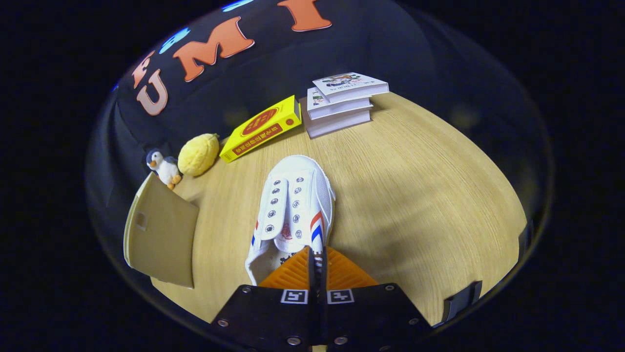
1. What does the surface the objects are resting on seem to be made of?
Light-coloured wood.
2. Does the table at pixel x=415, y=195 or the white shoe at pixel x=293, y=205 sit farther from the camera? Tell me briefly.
That would be the table.
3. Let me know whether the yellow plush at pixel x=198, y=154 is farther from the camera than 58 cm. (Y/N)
N
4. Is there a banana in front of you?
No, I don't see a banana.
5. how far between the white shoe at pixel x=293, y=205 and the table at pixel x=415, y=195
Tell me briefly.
approx 16.7 cm
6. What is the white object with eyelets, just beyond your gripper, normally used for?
Wearing on a foot.
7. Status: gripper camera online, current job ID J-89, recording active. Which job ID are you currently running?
J-89.
